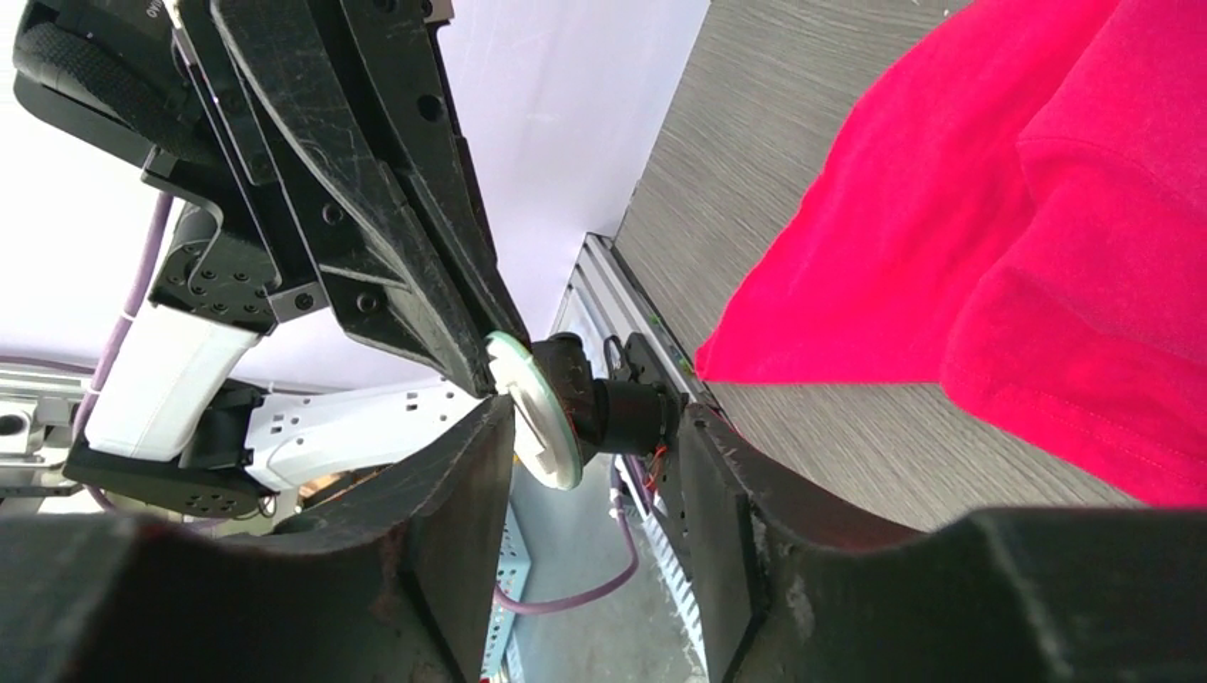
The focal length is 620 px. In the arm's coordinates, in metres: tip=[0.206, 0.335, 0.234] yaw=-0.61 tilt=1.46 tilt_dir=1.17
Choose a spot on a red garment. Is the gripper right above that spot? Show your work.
Red garment: at (1071, 221)
Going straight down, the gripper lands at: (1104, 497)
Gap right in the picture: about 0.048 m, after correcting for the viewing angle (in raw pixels, the point is left of the landing spot)
Gap up in the picture: about 0.078 m
Picture right, in the arm's axes = (cos(yaw), sin(yaw)) = (cos(-0.61), sin(-0.61)) = (0.820, -0.573)
Picture up, in the arm's axes = (-sin(yaw), cos(yaw)) = (0.573, 0.820)
Move = gap right * picture right + gap up * picture up = 0.048 * (0.820, -0.573) + 0.078 * (0.573, 0.820) = (0.084, 0.036) m
Target = tip + move = (0.206, 0.335) + (0.084, 0.036) = (0.290, 0.371) m
Distance to move = sqrt(0.084^2 + 0.036^2) = 0.091 m
Lined up (within 0.02 m)? 0.091 >= 0.02, so no
